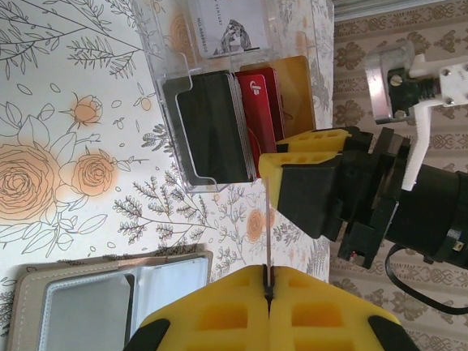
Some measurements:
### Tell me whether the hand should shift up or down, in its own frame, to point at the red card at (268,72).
up

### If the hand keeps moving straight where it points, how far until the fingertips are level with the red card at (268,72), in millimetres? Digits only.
183

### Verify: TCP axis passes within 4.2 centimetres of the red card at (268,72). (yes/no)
Yes

